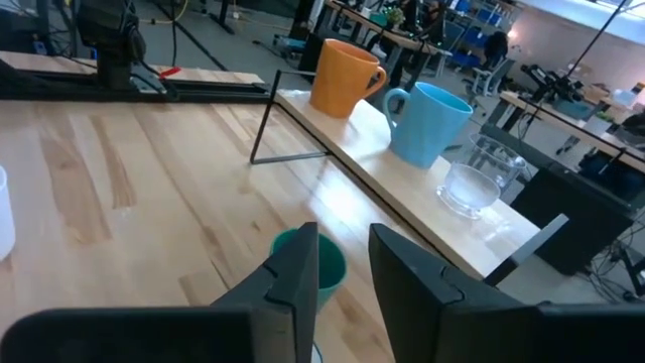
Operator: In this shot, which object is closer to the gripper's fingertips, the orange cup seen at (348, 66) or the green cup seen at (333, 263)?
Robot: the green cup
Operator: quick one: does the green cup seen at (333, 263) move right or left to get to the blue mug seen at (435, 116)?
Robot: right
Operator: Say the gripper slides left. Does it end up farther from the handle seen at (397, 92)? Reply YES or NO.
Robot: YES
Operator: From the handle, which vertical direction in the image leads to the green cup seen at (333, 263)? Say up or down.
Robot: down
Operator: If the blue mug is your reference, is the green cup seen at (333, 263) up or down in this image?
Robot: down
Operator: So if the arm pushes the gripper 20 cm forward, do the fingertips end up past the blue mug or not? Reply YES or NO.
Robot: NO
